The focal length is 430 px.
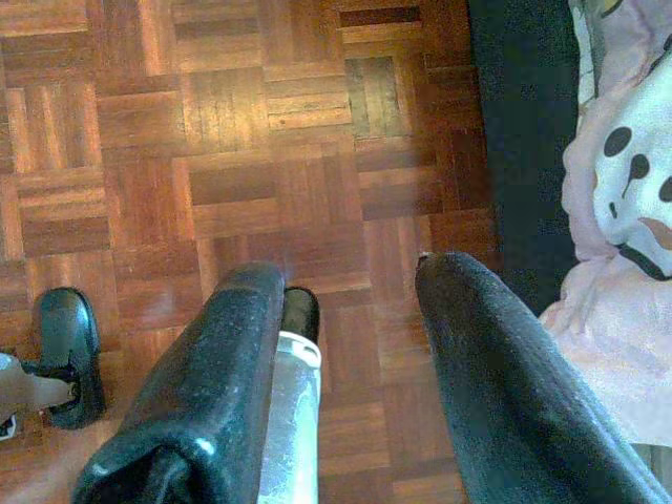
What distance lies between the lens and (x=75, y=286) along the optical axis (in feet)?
2.135

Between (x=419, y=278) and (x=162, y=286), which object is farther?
(x=162, y=286)

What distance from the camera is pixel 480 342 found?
68 millimetres

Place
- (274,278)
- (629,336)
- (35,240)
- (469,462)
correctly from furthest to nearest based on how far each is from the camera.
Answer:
(35,240) → (629,336) → (274,278) → (469,462)

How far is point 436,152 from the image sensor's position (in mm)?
681

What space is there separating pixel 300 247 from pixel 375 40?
0.352 m

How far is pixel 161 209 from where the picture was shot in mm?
659

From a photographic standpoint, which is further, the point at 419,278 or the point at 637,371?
the point at 637,371

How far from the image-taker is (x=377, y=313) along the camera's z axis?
2.218 feet

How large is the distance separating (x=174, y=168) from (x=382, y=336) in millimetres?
422

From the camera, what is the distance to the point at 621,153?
0.304 metres

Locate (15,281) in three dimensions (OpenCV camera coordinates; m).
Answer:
(-0.484, 0.053, 0.647)

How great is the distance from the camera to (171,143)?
0.662 meters

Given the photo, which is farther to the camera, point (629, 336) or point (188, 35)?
point (188, 35)

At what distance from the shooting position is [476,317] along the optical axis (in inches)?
2.82

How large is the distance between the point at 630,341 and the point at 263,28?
641 millimetres

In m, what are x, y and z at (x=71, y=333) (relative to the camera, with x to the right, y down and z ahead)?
(-0.394, 0.130, 0.640)

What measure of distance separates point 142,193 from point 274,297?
2.127ft

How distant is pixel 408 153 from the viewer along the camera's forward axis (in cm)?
68.0

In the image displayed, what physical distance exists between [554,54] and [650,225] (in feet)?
0.823

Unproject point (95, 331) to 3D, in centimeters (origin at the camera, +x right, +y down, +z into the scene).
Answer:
(-36.6, 12.9, 65.1)

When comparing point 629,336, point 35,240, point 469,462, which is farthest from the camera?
point 35,240

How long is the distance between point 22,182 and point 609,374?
30.98 inches
